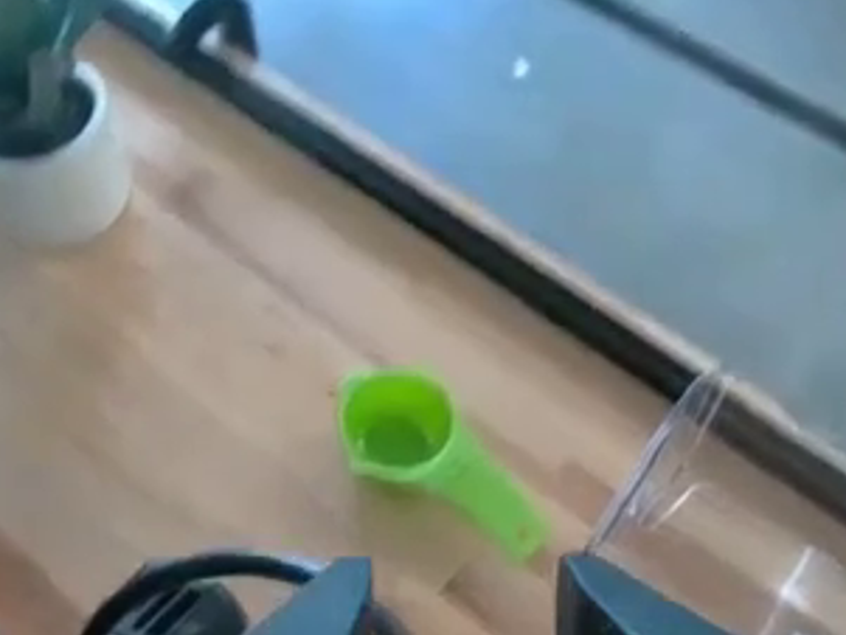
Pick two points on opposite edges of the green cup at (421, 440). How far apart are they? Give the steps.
Physical size ≈ 12.0 cm
Edges: (342, 398), (530, 499)
Size in the image = √((530 − 342)² + (499 − 398)²) = 213 px
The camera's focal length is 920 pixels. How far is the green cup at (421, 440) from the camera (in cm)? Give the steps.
Depth = focal length × physical size ÷ size in the image = 920 × 12.0 ÷ 213 = 51.8 cm
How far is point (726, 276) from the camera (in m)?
1.644
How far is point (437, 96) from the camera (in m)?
1.857
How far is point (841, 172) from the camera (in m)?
1.760
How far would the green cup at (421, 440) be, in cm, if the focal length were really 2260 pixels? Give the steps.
Depth = focal length × physical size ÷ size in the image = 2260 × 12.0 ÷ 213 = 127.3 cm
